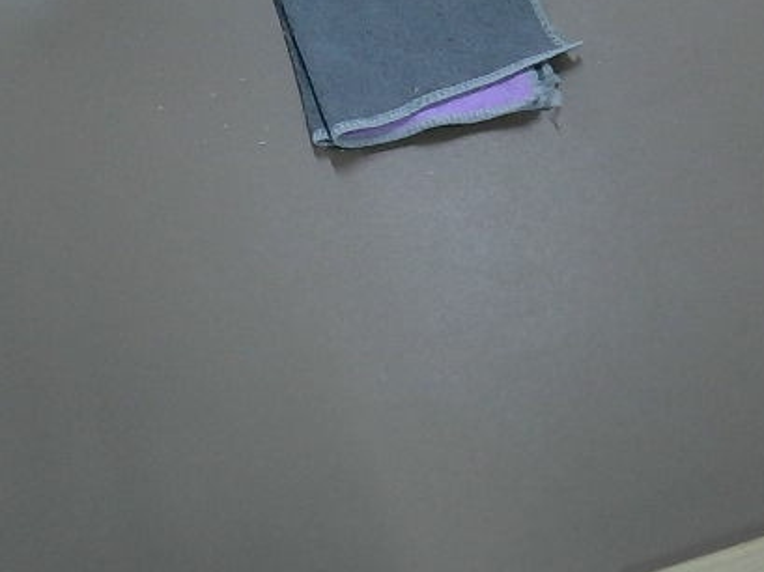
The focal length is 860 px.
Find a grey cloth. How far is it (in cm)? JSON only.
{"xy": [408, 12], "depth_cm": 43.8}
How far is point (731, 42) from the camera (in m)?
0.44
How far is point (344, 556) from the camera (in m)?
0.34
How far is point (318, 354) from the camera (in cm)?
37.6
